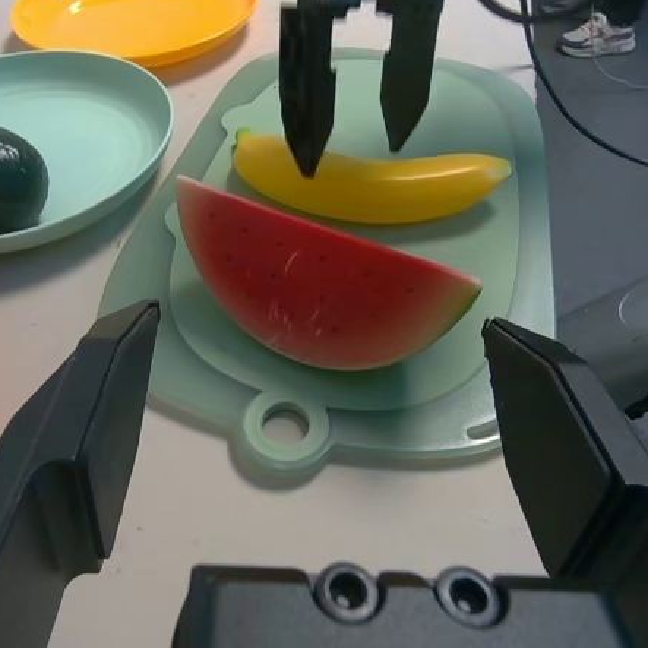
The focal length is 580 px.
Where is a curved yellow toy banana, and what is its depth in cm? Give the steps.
Position in the image: (359, 190)
Edge pixels: (237, 170), (486, 195)
Size in the image = √((486 - 237)² + (195 - 170)²) = 250 px
Actual size ≈ 13.2 cm
Depth = focal length · actual size / size in the image = 580 · 13.2 / 250 = 30.6 cm
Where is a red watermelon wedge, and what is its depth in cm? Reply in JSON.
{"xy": [337, 300], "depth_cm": 20.9}
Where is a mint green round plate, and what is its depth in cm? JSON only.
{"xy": [92, 113], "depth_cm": 38.1}
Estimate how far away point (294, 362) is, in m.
0.241
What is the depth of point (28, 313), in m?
0.272
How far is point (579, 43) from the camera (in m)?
2.072
